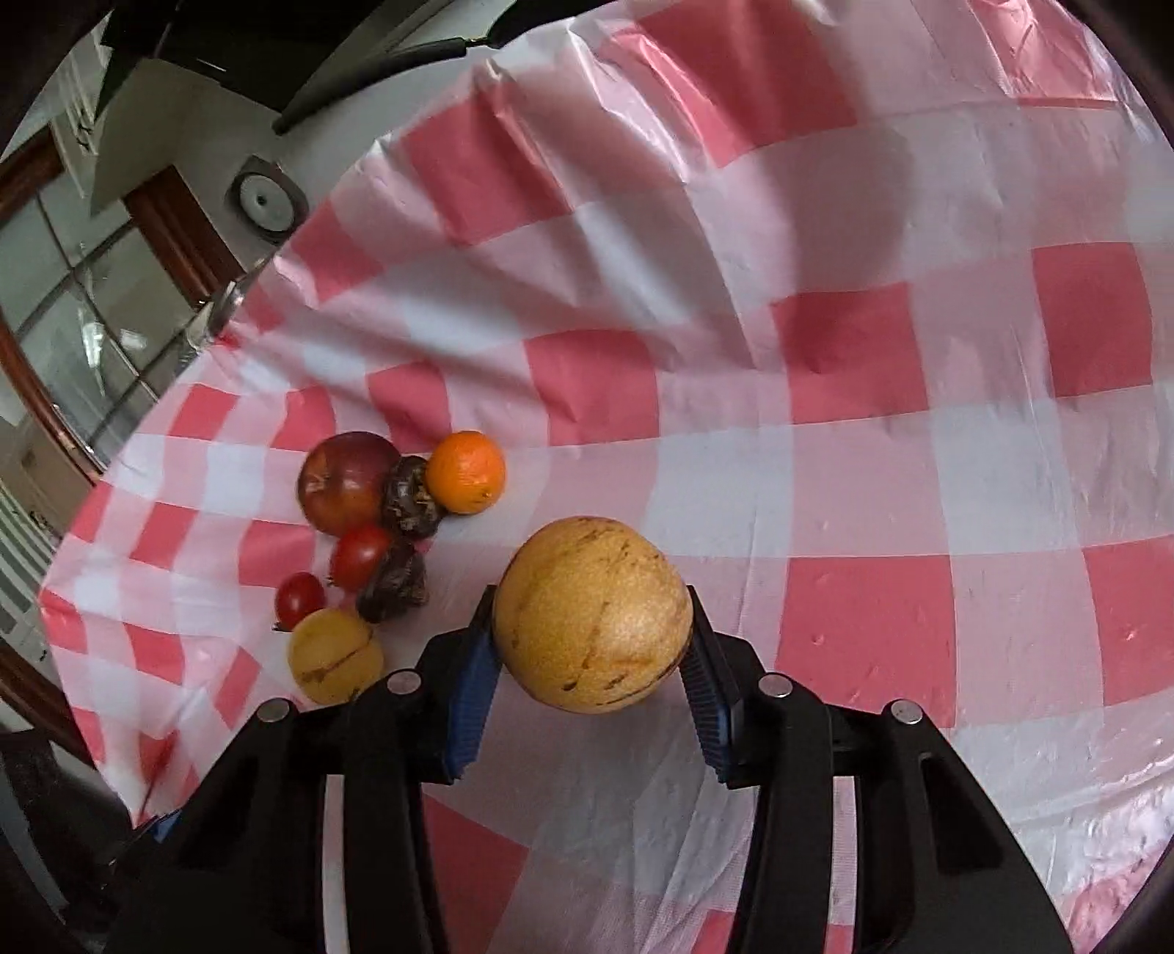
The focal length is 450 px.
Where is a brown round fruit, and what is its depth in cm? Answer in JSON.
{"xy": [593, 614], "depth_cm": 8.5}
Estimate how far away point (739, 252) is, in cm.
13.2
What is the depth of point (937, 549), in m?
0.112
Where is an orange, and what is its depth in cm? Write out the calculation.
Location: (467, 468)
Opposite edges: (445, 507), (490, 439)
Apparent span = √((490 - 445)² + (507 - 439)²) = 82 px
True span ≈ 3.9 cm
Depth = focal length × true span / apparent span = 450 × 3.9 / 82 = 21.4 cm
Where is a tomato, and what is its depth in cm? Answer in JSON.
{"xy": [299, 597], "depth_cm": 21.1}
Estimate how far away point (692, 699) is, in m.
0.090
